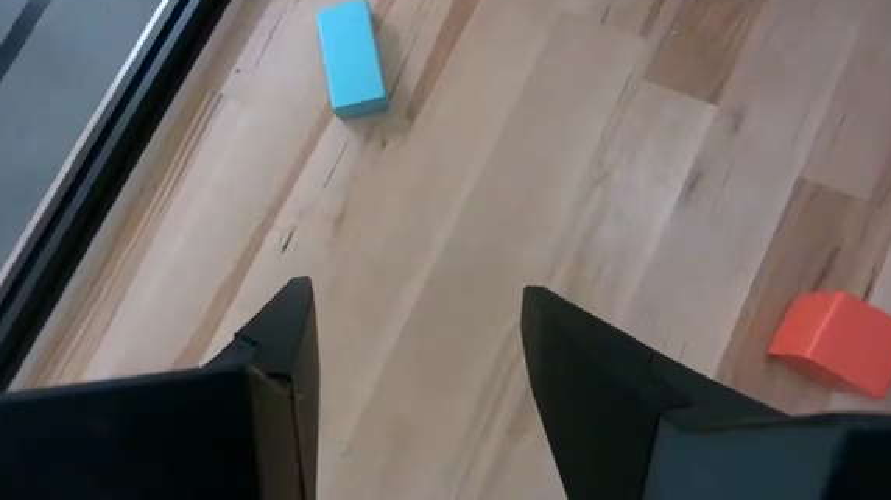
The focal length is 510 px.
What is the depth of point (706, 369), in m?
0.218
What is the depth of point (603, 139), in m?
0.246
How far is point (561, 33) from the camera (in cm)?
26.1
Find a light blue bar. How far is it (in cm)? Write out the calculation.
Location: (351, 55)
Edges: (340, 2), (361, 115)
Apparent size = √((361 - 340)² + (115 - 2)²) = 115 px
Actual size ≈ 6.4 cm
Distance = focal length × actual size / apparent size = 510 × 6.4 / 115 = 28.4 cm
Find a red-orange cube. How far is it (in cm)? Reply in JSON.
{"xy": [840, 338], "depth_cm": 18.7}
